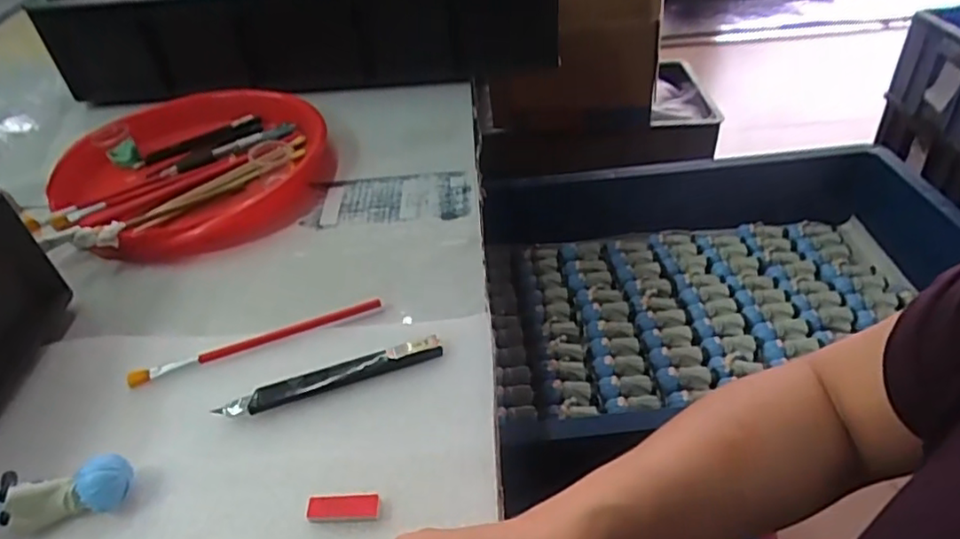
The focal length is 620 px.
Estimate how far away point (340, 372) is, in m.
0.379
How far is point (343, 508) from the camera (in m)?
0.319
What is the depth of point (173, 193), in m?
0.574
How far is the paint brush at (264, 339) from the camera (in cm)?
41.7
